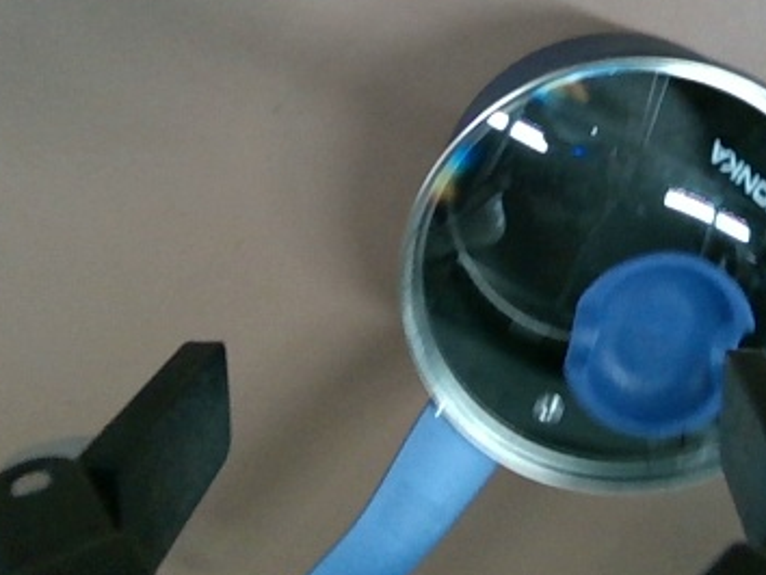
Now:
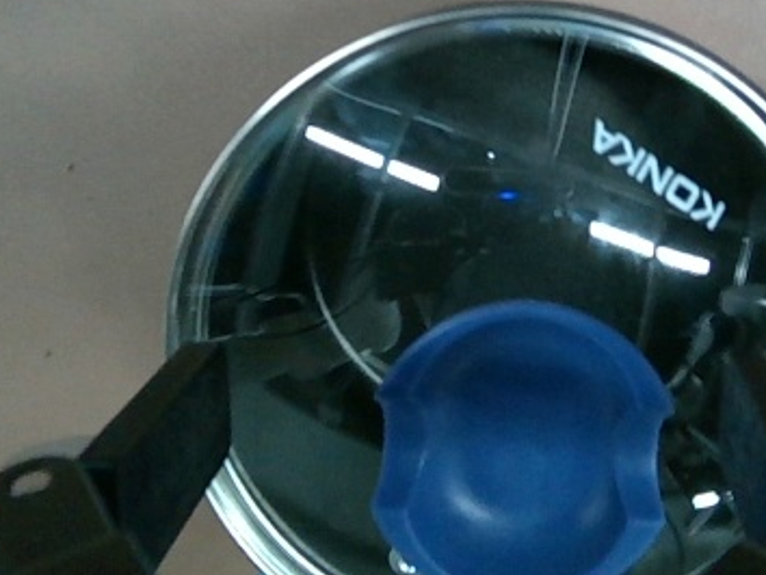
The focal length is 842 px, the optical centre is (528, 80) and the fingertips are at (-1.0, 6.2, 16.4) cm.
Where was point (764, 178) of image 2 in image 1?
out of view
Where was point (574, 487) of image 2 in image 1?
[683, 366]
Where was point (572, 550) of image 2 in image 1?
[686, 399]
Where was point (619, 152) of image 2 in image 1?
[727, 163]
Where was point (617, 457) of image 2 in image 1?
[712, 351]
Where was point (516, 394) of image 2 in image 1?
[663, 307]
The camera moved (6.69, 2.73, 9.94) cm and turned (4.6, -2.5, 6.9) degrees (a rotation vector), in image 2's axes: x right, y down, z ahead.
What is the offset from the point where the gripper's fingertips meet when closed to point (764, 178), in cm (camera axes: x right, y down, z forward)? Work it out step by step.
In image 1: out of view, so can't triangulate
Depth by eye ≈ 21.6 cm
Right of the camera = (x − centre x) × depth / focal length = (764 − 528) × 21.6 / 842 = 6.1 cm
Down from the camera = (y − centre y) × depth / focal length = (178 − 80) × 21.6 / 842 = 2.5 cm
From the fingertips = (right, down, depth) − fingertips = (6.1, 2.5, 21.6) − (-1.0, 6.2, 16.4) = (7.1, -3.7, 5.2) cm
Would closing now pinch that exact spot? no
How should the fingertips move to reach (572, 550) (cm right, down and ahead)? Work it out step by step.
In image 1: (686, 399)
Lens distortion: small
With the camera's turn undone = (686, 399) rotated by (-4.6, 2.5, -6.9) degrees = (774, 458)
Parallax in x = 774 − 572 = 202 px
Pixels from centre = 774 − 528 = 246 px
Depth = (focal length × move right − pixels from centre × move ahead) / parallax = (842 × 6.69 − 246 × 9.94) / 202 = (5632.98 − 2445.24) / 202 = 3187.74 / 202 = 15.8 cm
Right of the camera = (x − centre x) × depth / focal length = (572 − 528) × 15.8 / 842 = 0.8 cm
Down from the camera = (y − centre y) × depth / focal length = (550 − 80) × 15.8 / 842 = 8.8 cm
From the fingertips = (right, down, depth) − fingertips = (0.8, 8.8, 15.8) − (-1.0, 6.2, 16.4) = (1.8, 2.6, -0.6) cm
Would closing now pinch that exact spot? no
